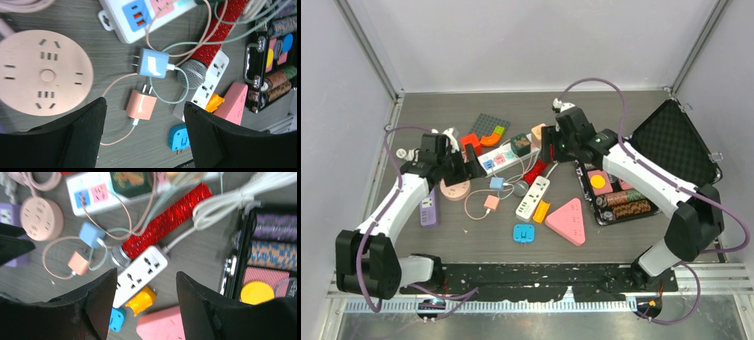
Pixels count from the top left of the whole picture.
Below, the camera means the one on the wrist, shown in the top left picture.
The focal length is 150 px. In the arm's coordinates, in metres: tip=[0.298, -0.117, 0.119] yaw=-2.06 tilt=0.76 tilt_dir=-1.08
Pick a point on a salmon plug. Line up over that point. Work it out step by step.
Salmon plug: pixel (140, 105)
Going straight down, the gripper lands at: (114, 80)
Offset right in the picture ≈ 0.034 m
Offset up in the picture ≈ -0.040 m
Picture right, in the arm's axes = (cos(yaw), sin(yaw)) = (cos(-2.06), sin(-2.06)) = (-0.470, -0.883)
Picture up, in the arm's axes = (-sin(yaw), cos(yaw)) = (0.883, -0.470)
Move = offset right × picture right + offset up × picture up = 0.034 × (-0.470, -0.883) + (-0.040) × (0.883, -0.470) = (-0.051, -0.011) m
Target = tip + move = (0.298, -0.117) + (-0.051, -0.011) = (0.247, -0.128) m
Length of the move = √((-0.051)² + (-0.011)²) = 0.052 m
Lined up before moving (within 0.02 m)? 0.052 ≥ 0.02, so no
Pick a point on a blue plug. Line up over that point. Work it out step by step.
Blue plug: pixel (152, 63)
Going straight down, the gripper lands at: (114, 80)
Offset right in the picture ≈ 0.052 m
Offset up in the picture ≈ 0.028 m
Picture right, in the arm's axes = (cos(yaw), sin(yaw)) = (cos(-2.06), sin(-2.06)) = (-0.470, -0.883)
Picture up, in the arm's axes = (-sin(yaw), cos(yaw)) = (0.883, -0.470)
Move = offset right × picture right + offset up × picture up = 0.052 × (-0.470, -0.883) + 0.028 × (0.883, -0.470) = (0.000, -0.059) m
Target = tip + move = (0.298, -0.117) + (0.000, -0.059) = (0.298, -0.176) m
Length of the move = √(0.000² + (-0.059)²) = 0.059 m
Lined up before moving (within 0.02 m)? 0.059 ≥ 0.02, so no
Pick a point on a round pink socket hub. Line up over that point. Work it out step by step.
Round pink socket hub: pixel (41, 71)
Going straight down, the gripper lands at: (114, 80)
Offset right in the picture ≈ -0.090 m
Offset up in the picture ≈ 0.027 m
Picture right, in the arm's axes = (cos(yaw), sin(yaw)) = (cos(-2.06), sin(-2.06)) = (-0.470, -0.883)
Picture up, in the arm's axes = (-sin(yaw), cos(yaw)) = (0.883, -0.470)
Move = offset right × picture right + offset up × picture up = -0.090 × (-0.470, -0.883) + 0.027 × (0.883, -0.470) = (0.066, 0.067) m
Target = tip + move = (0.298, -0.117) + (0.066, 0.067) = (0.364, -0.050) m
Length of the move = √(0.066² + 0.067²) = 0.094 m
Lined up before moving (within 0.02 m)? 0.094 ≥ 0.02, so no
